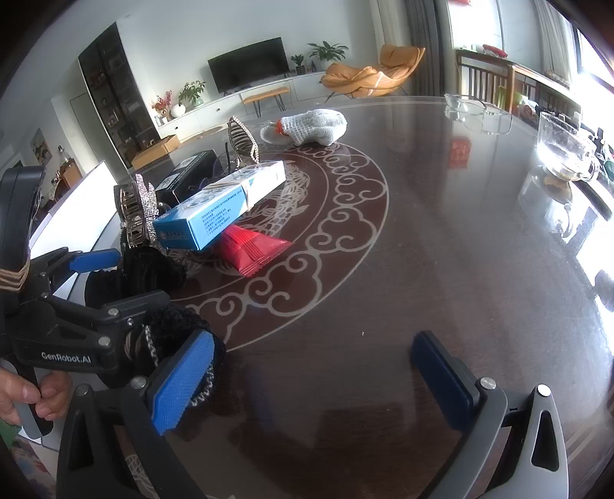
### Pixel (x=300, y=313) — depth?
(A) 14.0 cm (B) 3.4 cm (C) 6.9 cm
(A)

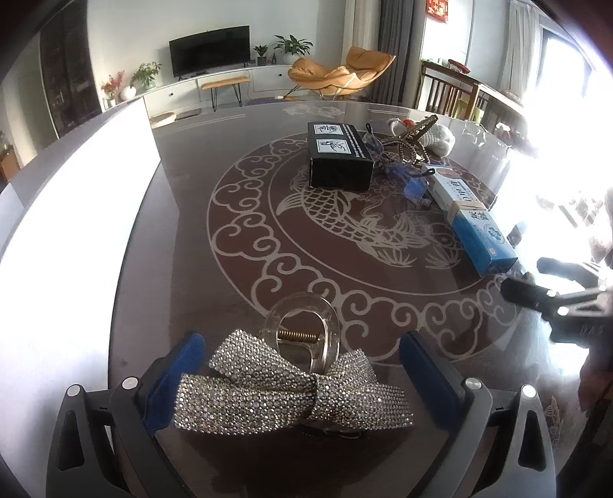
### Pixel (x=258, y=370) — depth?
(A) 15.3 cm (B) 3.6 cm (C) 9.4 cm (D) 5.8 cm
(C)

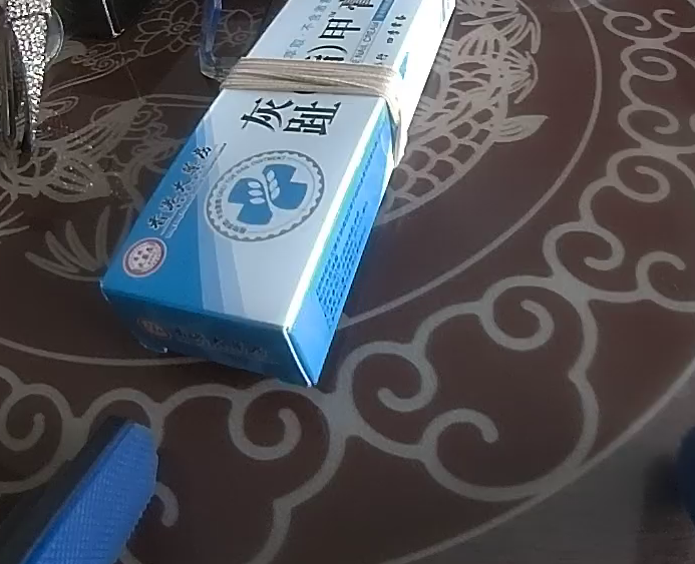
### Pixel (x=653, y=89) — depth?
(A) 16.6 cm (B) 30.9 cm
(A)

